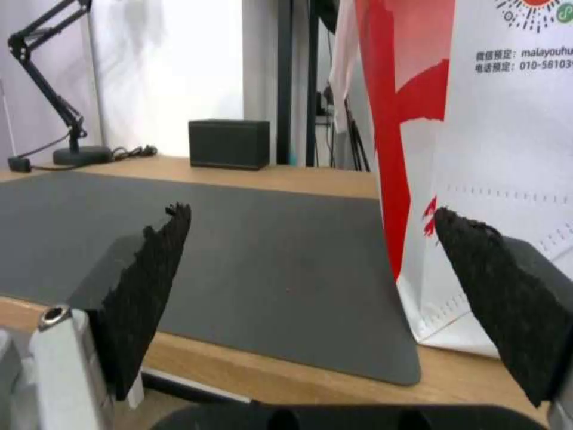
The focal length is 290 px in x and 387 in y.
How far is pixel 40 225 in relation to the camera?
1.454 ft

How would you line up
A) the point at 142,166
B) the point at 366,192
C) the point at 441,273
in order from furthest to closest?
the point at 142,166 > the point at 366,192 > the point at 441,273

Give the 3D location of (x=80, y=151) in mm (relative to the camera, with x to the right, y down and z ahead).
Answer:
(-591, -137, 821)

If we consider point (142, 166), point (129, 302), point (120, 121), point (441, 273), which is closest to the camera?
point (129, 302)

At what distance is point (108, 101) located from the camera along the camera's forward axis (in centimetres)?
99.6

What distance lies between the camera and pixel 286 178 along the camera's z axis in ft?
2.387

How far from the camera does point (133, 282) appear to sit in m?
0.086

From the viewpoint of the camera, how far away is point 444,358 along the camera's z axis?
0.791 feet

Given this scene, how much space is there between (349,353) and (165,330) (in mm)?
164

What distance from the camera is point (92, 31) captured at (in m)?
0.955

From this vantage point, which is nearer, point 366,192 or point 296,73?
point 366,192

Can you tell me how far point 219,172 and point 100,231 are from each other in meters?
0.362

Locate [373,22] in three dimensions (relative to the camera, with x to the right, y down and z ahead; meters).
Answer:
(0.080, -0.136, 0.270)

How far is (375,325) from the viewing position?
271 mm

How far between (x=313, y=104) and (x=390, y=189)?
49.28 inches

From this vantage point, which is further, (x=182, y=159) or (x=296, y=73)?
(x=296, y=73)

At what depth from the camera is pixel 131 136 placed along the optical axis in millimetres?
1001

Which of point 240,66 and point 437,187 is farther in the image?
point 240,66

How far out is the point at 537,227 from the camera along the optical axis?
0.201m

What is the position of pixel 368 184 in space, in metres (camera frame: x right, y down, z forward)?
(0.190, -0.055, 0.681)

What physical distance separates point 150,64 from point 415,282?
96.9 cm

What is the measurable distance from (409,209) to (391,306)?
0.289 feet

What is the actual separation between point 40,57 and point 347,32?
1.133 m
